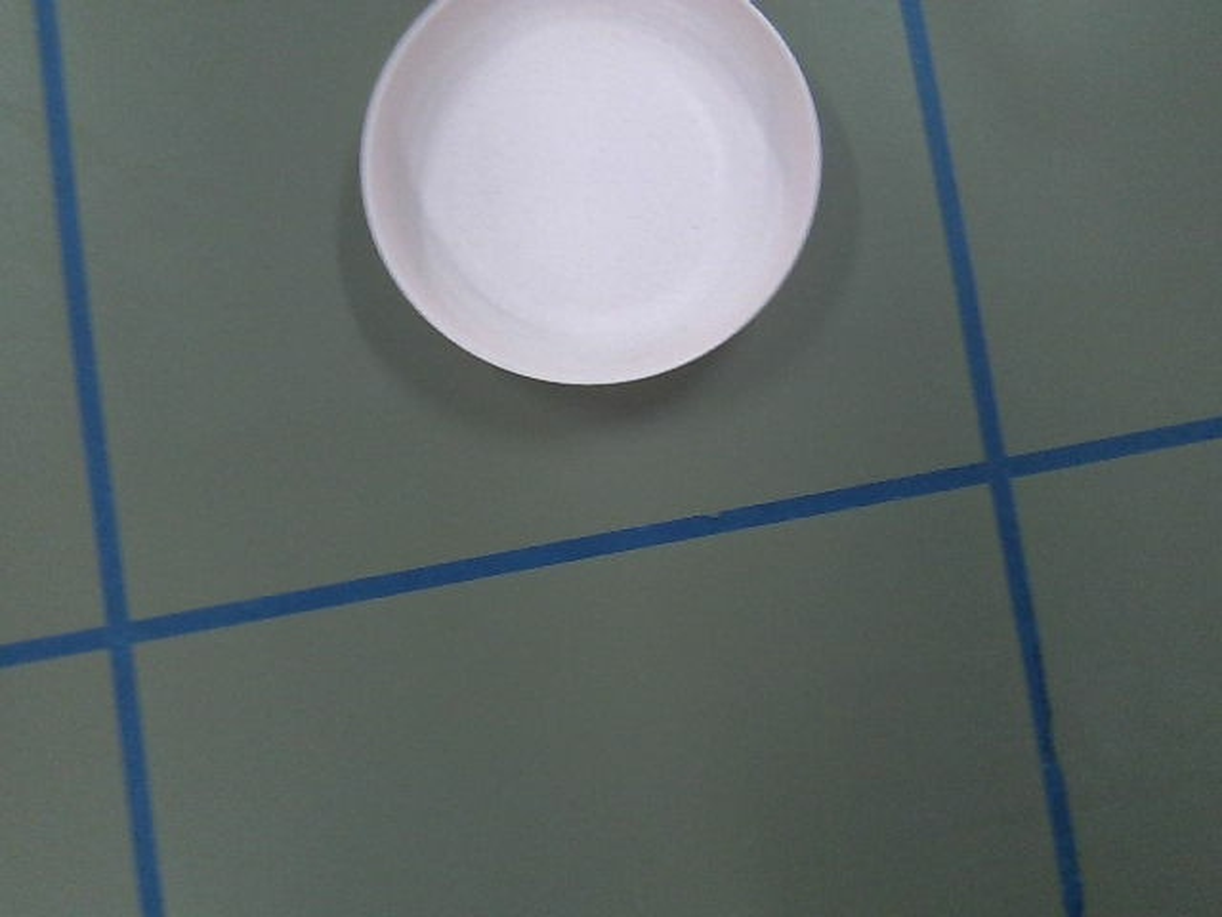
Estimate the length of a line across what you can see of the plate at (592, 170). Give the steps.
True size: about 21.0 cm
Edges: (363, 191), (818, 191)
Size in the image = 818 - 363 = 455 px
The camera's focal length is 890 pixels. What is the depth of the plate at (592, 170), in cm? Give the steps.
Distance = focal length * true size / size in the image = 890 * 21.0 / 455 = 41.1 cm
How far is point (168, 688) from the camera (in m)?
0.404
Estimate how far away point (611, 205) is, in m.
0.419
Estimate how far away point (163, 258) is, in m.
0.417
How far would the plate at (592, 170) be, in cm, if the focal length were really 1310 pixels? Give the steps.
Distance = focal length * true size / size in the image = 1310 * 21.0 / 455 = 60.5 cm
